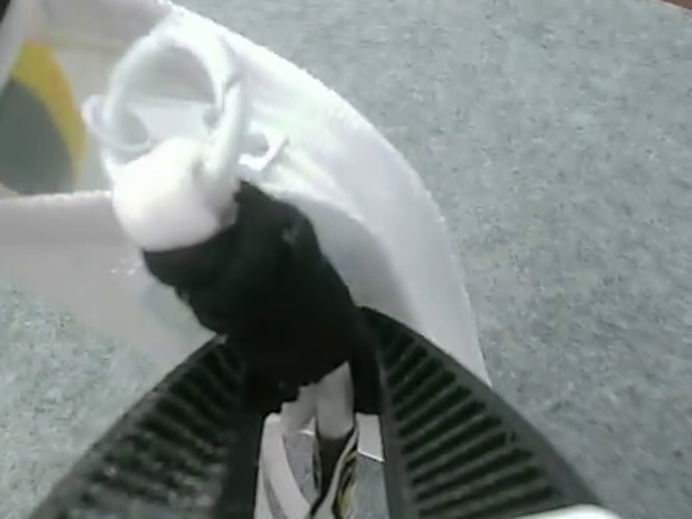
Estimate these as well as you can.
Q: Looking at this photo, is the point at (586, 120) or the point at (133, 190) farther from where the picture was taken?
A: the point at (586, 120)
Q: Looking at this photo, is the point at (229, 276) or the point at (75, 357) farther from where the picture was taken?
A: the point at (75, 357)
Q: Looking at this photo, is the point at (75, 490) or the point at (11, 460) farther from where the picture was taken?
A: the point at (11, 460)
Q: What depth does the camera see the point at (550, 279) at?
A: about 32.2 cm
Q: Work out how far the point at (11, 460) is from the point at (75, 357).
A: about 4.7 cm
